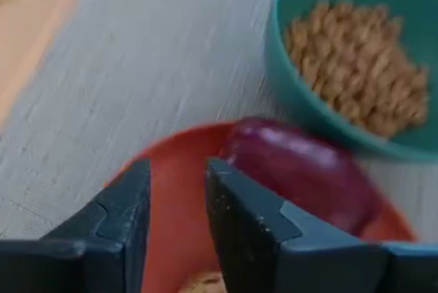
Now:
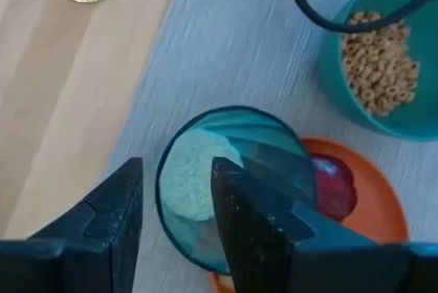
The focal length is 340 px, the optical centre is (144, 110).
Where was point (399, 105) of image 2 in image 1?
[406, 126]
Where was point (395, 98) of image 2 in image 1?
[395, 115]
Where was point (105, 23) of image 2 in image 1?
out of view
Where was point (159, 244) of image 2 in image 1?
out of view
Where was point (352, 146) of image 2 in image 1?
hidden
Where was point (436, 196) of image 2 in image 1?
out of view
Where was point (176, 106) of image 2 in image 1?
[70, 123]
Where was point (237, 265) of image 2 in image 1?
on the gripper
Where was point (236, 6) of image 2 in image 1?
[164, 7]
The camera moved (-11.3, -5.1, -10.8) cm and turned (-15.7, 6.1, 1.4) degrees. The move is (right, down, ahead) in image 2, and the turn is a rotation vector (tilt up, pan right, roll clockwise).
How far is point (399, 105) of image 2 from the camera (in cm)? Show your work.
Match in image 1: (406, 126)
Lens distortion: small
Corrected for the turn = (406, 126) rotated by (15.7, -6.1, -1.4) degrees = (358, 28)
Disparity in y = 28 - 105 = -77 px
Pixels from centre = 28 - 110 = -82 px
Depth = (focal length × move down - pixels from centre × move ahead) / disparity = (340 × (-5.1) - (-82) × (-10.8)) / (-77) = (-1734 - 885.6) / (-77) = -2619.6 / (-77) = 34.0 cm
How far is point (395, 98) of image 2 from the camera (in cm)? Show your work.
Match in image 1: (395, 115)
Lens distortion: small
Corrected for the turn = (395, 115) rotated by (15.7, -6.1, -1.4) degrees = (349, 17)
Disparity in y = 17 - 98 = -81 px
Pixels from centre = 17 - 110 = -93 px
Depth = (focal length × move down - pixels from centre × move ahead) / disparity = (340 × (-5.1) - (-93) × (-10.8)) / (-81) = (-1734 - 1004.4) / (-81) = -2738.4 / (-81) = 33.8 cm
